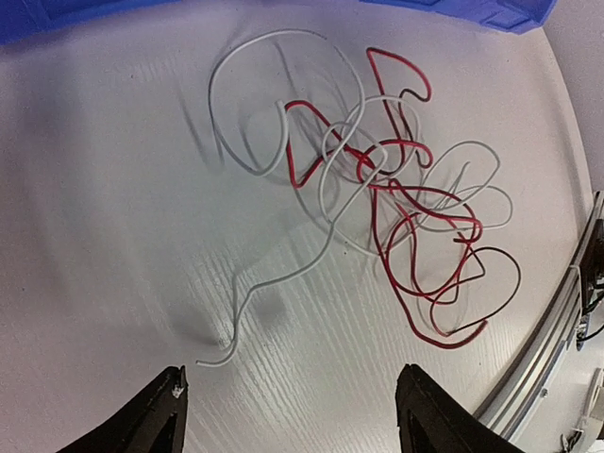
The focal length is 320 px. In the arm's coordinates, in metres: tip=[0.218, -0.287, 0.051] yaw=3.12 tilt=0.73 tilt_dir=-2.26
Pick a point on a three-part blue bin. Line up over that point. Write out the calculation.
Three-part blue bin: at (516, 16)
Going straight down, the gripper lands at: (243, 351)
Offset right in the picture ≈ 0.224 m
Offset up in the picture ≈ 0.254 m
Picture right, in the arm's axes = (cos(yaw), sin(yaw)) = (cos(3.12), sin(3.12)) = (-1.000, 0.022)
Picture up, in the arm's axes = (-sin(yaw), cos(yaw)) = (-0.022, -1.000)
Move = offset right · picture right + offset up · picture up = 0.224 · (-1.000, 0.022) + 0.254 · (-0.022, -1.000) = (-0.230, -0.249) m
New position = tip + move = (0.218, -0.287) + (-0.230, -0.249) = (-0.012, -0.536) m
Length of the move = √((-0.230)² + (-0.249)²) = 0.339 m
Lined up before the move (within 0.02 m)? 0.339 ≥ 0.02, so no
